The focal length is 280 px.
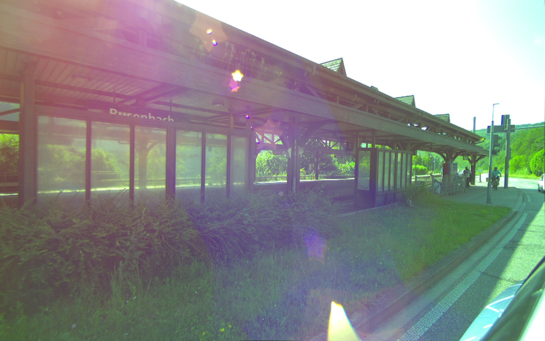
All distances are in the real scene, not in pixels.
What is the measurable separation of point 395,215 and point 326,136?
5531mm

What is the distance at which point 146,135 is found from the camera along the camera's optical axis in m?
4.60

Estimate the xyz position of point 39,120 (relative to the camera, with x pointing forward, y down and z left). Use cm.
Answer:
(370, -59, 301)

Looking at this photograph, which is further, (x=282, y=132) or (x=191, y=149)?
(x=282, y=132)

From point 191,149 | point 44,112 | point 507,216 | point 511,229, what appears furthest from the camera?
point 507,216

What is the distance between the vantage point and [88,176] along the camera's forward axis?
4.04 meters

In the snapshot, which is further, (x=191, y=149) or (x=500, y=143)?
(x=500, y=143)

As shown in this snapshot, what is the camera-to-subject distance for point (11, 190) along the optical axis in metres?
16.0

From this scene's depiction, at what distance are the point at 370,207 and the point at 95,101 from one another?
8.69m

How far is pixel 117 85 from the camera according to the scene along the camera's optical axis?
4843 millimetres

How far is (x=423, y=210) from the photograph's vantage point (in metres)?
9.03

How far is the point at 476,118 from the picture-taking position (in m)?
49.6

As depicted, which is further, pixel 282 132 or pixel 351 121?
pixel 282 132

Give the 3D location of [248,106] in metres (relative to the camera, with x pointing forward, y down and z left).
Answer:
(6.22, -1.29, 0.45)

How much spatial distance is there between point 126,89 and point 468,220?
28.9 ft

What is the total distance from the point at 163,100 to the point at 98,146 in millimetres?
2161

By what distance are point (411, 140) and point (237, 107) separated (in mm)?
12457

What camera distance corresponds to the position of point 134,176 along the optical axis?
4.44 meters

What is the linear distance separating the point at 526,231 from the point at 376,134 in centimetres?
630

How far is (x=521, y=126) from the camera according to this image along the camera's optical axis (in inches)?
981

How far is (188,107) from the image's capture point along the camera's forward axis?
690 cm

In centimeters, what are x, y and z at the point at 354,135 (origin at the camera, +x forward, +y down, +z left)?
(1296, -141, -394)

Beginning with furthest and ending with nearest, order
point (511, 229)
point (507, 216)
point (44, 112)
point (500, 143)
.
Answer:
1. point (500, 143)
2. point (507, 216)
3. point (511, 229)
4. point (44, 112)
